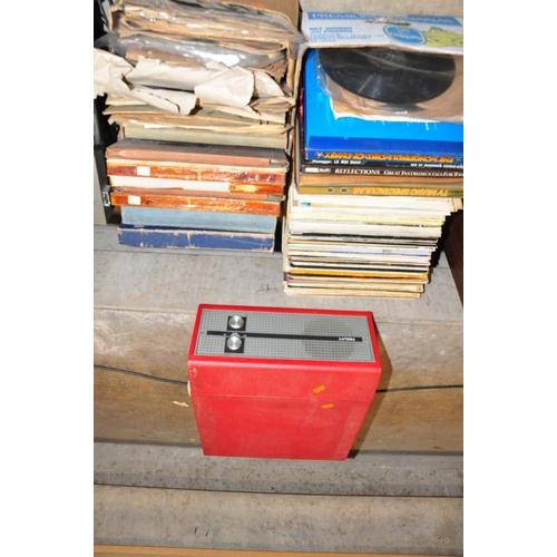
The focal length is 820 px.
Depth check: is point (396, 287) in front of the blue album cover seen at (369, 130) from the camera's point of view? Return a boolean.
False

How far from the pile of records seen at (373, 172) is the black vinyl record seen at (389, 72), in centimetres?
19.8 centimetres

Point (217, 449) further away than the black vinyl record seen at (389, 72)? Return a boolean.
True

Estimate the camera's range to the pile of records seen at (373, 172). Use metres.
1.529 metres

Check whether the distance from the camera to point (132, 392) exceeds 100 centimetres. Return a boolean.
True

